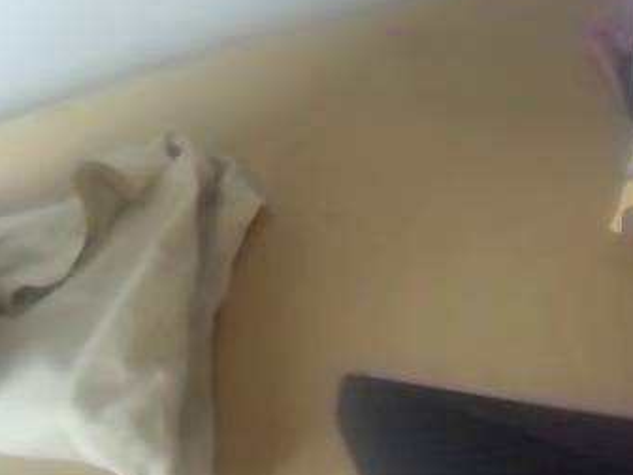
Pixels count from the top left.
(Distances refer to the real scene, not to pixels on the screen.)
What's the spatial distance between pixel x=302, y=174 and pixel x=534, y=245? Reply in plain English.
I get 5.9 inches.
please estimate depth for pixel x=302, y=174
Reply in plain English.
Roughly 15.7 inches.
Please determine whether pixel x=341, y=29 is closer to the camera than pixel x=102, y=359. True or false?
False.
What distance separates pixel x=404, y=98 from the camera? Reply in plain English.
Maybe 16.0 inches.
Compute the depth of pixel x=6, y=428 in camera coordinates. Reply in plain English.
Roughly 12.9 inches.
Report the depth value at pixel x=223, y=419. Reply in plain English.
I'd say 12.5 inches.
Depth of pixel x=534, y=245 from the viewer? Reply in plain English.
Around 12.6 inches.
How far from pixel x=223, y=419 is pixel x=6, y=428? Reply in plain English.
The distance is about 5.1 inches.
